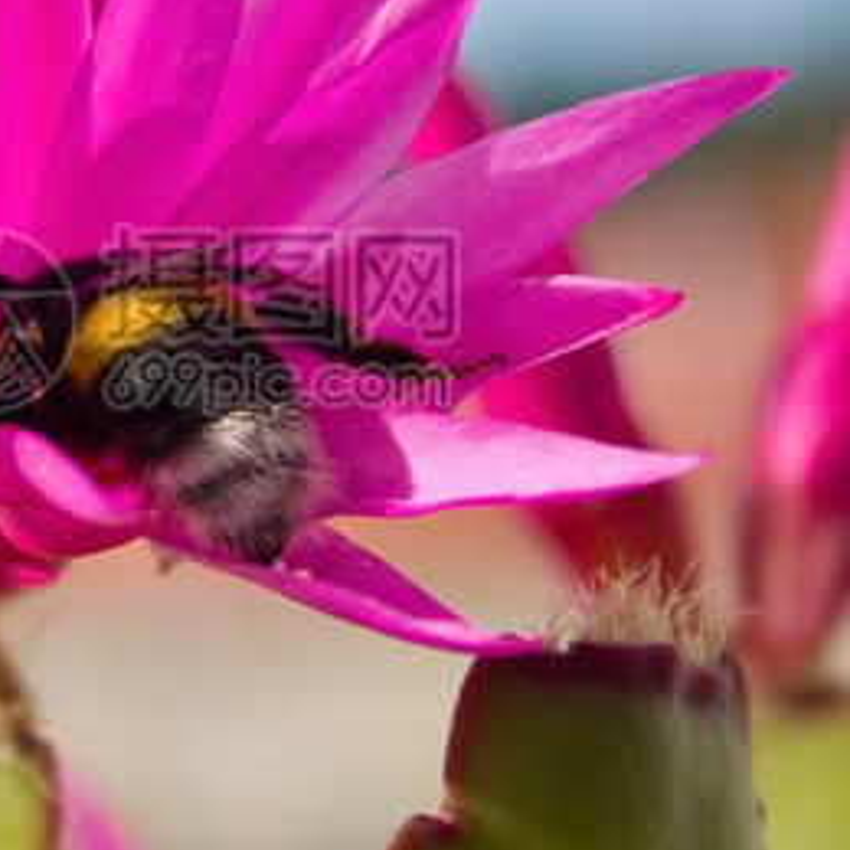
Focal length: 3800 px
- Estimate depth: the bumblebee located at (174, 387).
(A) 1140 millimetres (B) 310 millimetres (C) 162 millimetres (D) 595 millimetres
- C
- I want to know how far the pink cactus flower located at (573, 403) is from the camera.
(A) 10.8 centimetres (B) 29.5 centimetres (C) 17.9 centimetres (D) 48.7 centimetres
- C
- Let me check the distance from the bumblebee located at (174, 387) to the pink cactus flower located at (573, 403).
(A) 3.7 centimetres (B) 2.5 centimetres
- B
